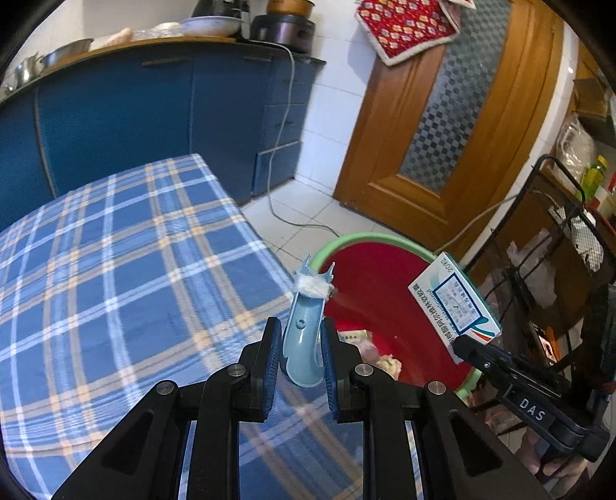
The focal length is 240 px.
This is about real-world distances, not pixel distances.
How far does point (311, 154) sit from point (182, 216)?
1229 mm

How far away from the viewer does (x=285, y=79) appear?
2.692ft

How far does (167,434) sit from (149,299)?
15.0 centimetres

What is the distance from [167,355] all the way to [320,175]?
137.6cm

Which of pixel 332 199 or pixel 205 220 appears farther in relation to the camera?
pixel 332 199

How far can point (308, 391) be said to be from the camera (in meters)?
0.15

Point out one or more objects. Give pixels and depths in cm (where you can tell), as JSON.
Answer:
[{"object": "checked tablecloth", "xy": [116, 269], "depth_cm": 17.6}, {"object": "wire rack", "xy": [547, 246]}, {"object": "wooden door", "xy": [454, 127], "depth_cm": 80.0}]

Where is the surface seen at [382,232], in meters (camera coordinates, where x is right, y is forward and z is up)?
(0.444, 1.266, 0.167)

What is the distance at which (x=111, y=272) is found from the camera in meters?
0.17

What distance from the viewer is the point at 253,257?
0.722 ft

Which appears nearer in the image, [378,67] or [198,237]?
[198,237]

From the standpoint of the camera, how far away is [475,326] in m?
0.15

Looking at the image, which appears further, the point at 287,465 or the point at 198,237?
the point at 198,237

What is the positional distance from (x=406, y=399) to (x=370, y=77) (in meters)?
1.25

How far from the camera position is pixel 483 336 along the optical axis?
0.14 m

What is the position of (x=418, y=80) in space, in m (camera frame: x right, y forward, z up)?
(0.514, 0.730, 0.807)

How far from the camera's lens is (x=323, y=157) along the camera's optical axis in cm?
128.5

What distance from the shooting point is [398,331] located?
418 mm
